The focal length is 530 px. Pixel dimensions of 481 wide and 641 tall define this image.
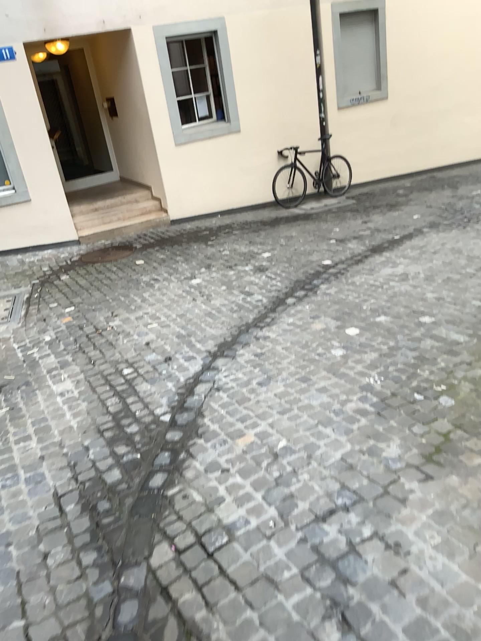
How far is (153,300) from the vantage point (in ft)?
15.6

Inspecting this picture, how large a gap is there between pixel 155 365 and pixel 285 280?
5.26 feet

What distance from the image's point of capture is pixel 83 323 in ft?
15.2

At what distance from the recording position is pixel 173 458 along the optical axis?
2646 mm

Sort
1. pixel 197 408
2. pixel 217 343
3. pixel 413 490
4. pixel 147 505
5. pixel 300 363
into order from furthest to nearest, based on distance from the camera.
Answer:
pixel 217 343
pixel 300 363
pixel 197 408
pixel 147 505
pixel 413 490

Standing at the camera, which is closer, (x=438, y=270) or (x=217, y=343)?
(x=217, y=343)

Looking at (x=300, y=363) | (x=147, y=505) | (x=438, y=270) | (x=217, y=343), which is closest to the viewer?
(x=147, y=505)

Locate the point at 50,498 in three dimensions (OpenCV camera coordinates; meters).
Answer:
(-0.87, 0.85, 2.45)

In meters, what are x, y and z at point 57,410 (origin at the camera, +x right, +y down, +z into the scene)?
(-1.11, 0.60, 3.27)

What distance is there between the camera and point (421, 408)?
9.09ft

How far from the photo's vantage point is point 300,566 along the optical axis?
182cm

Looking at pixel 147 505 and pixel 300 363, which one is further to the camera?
pixel 300 363

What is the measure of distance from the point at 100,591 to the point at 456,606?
1.22 metres

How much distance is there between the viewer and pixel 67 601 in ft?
6.38

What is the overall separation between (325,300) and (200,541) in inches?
100

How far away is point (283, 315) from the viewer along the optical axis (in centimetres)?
414

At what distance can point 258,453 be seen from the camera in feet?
8.41

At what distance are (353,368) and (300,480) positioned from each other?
118 centimetres

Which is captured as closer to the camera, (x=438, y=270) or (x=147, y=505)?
(x=147, y=505)

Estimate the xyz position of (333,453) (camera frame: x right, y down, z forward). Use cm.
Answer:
(43, 65, 246)

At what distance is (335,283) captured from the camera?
15.0ft

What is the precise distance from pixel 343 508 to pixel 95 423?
1584 millimetres

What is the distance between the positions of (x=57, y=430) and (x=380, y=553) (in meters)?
1.93
